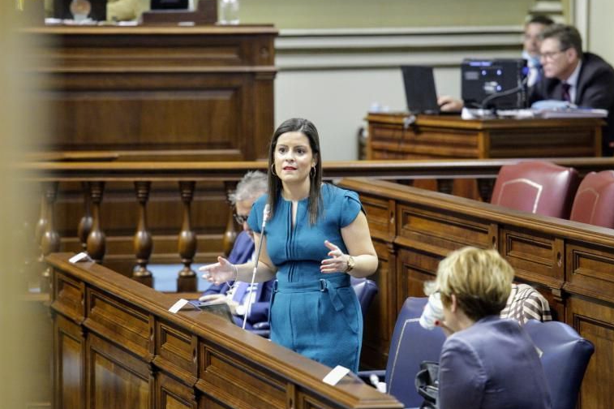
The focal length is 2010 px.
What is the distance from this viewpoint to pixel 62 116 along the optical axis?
13.5 m

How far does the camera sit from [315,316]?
620cm

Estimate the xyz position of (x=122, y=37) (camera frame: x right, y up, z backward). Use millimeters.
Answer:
(-1229, 1107, -13354)

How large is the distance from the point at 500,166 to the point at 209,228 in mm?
3245

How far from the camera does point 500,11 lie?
805 inches

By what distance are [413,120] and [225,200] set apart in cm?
165

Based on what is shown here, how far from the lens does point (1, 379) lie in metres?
0.72

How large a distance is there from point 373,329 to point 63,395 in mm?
1447

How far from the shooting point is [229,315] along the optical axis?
7164 millimetres

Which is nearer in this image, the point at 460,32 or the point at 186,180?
the point at 186,180

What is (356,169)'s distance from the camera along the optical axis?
421 inches

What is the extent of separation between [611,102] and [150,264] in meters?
3.31

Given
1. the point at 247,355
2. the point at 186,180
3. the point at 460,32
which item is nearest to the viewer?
the point at 247,355

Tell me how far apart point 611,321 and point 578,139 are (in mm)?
6761

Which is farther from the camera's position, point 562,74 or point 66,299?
point 562,74

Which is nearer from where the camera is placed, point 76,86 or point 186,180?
point 186,180

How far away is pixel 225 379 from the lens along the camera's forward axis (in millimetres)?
6063

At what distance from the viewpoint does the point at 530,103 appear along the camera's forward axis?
15.4 m

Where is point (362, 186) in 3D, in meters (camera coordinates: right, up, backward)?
(0.27, 0.09, -9.81)

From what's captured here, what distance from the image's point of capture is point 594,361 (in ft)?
21.2

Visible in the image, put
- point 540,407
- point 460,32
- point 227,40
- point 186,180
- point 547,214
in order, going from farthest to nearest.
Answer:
point 460,32, point 227,40, point 186,180, point 547,214, point 540,407

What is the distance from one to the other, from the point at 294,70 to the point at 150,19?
5.99m

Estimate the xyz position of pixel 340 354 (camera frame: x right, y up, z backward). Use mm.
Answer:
(104, -466, -6261)
